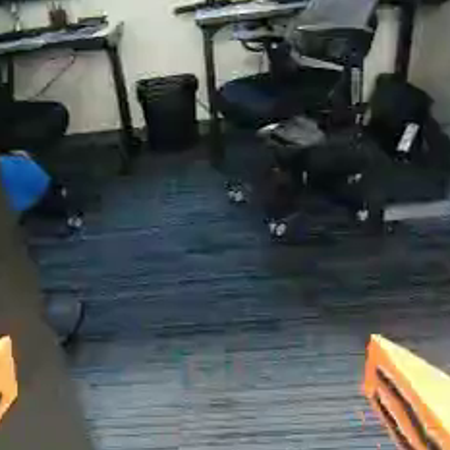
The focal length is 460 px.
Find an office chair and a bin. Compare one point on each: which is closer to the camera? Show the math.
Office chair: pixel (327, 6), depth ≈ 174.6 cm
Bin: pixel (168, 109), depth ≈ 276.6 cm
Depths: 174.6 < 276.6
Answer: office chair
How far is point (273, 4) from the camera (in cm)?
236.2
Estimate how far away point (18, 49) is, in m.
2.164
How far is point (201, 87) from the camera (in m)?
2.923
